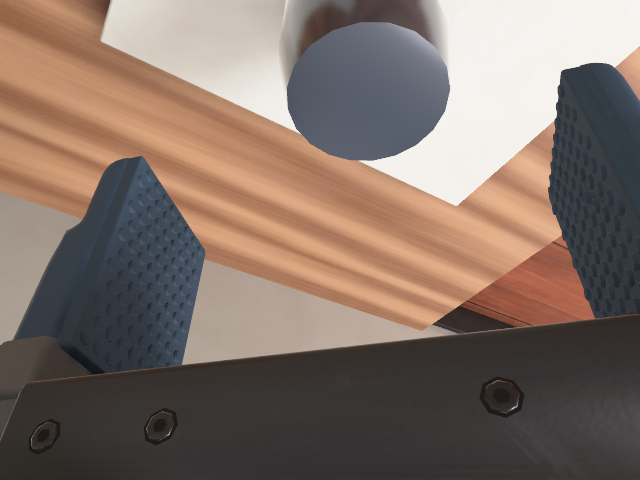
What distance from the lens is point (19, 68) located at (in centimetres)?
38.1

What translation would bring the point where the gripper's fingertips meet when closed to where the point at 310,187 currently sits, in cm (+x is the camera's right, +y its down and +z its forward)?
(-1.7, -3.2, 34.2)

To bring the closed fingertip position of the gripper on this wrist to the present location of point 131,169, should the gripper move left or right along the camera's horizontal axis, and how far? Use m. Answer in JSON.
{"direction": "left", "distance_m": 0.052}

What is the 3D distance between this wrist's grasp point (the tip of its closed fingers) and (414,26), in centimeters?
9.1

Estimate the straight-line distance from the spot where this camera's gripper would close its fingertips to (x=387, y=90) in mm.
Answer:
92

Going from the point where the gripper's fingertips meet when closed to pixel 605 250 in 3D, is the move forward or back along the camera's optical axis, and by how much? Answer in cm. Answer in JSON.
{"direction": "back", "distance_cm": 3.6}

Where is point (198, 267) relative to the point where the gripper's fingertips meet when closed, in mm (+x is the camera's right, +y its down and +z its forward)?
(-42, 24, 16)

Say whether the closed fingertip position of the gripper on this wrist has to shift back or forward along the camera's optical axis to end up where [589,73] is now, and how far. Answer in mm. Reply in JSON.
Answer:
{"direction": "back", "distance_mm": 28}

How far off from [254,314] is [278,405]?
4.968 ft

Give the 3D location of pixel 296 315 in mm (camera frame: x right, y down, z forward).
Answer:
(-74, 237, 1636)

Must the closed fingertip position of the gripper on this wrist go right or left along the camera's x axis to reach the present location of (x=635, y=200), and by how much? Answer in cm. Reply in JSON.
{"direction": "right", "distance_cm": 4.1}

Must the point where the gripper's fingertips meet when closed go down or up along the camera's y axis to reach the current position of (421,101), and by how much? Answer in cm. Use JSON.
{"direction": "up", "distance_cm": 4.0}

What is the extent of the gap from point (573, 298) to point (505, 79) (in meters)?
1.908

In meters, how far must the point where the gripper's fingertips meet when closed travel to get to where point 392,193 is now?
0.353

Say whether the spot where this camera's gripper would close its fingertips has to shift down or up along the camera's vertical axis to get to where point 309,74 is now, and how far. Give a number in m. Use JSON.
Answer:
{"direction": "up", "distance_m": 0.049}

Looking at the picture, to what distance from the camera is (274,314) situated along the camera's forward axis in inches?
62.73

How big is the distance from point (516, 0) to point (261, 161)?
0.230 m

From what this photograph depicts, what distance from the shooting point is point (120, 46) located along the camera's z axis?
335mm

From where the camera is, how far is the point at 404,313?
2.083 feet

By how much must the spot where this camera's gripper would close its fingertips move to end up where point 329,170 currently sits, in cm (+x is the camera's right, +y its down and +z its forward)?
(0.0, -4.5, 32.6)
